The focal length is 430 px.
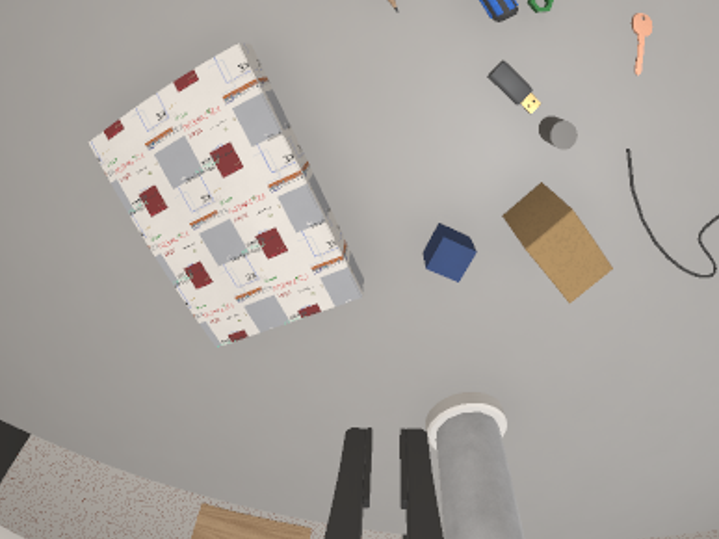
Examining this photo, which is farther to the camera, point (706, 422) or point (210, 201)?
point (706, 422)

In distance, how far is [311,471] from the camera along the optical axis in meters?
0.503

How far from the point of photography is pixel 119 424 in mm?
488

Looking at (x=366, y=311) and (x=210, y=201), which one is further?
(x=366, y=311)

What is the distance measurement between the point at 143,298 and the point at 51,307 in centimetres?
13.9

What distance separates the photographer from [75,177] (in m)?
0.332

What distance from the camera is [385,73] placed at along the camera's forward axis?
291 mm

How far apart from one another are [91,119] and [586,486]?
0.750 m

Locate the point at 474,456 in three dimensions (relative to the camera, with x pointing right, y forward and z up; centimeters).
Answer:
(10.7, 36.1, -17.2)

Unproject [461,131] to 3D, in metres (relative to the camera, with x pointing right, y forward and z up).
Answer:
(0.076, 0.308, 0.105)

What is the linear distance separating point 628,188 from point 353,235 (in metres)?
0.242

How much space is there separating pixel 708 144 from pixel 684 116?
0.134ft

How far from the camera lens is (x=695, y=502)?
0.565 metres

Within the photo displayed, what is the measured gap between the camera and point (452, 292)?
0.373 m

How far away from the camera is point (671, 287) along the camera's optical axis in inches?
14.07

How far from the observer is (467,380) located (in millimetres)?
420

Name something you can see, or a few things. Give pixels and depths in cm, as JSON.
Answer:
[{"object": "cap", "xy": [558, 132], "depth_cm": 27.7}, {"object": "key", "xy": [641, 32], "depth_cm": 25.2}, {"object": "plug", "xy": [513, 86], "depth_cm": 28.1}, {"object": "book", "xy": [229, 201], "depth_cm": 31.0}, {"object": "box", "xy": [558, 242], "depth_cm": 27.5}, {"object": "nut", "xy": [547, 0], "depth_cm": 25.1}]

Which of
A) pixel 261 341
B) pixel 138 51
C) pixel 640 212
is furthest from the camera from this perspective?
pixel 261 341
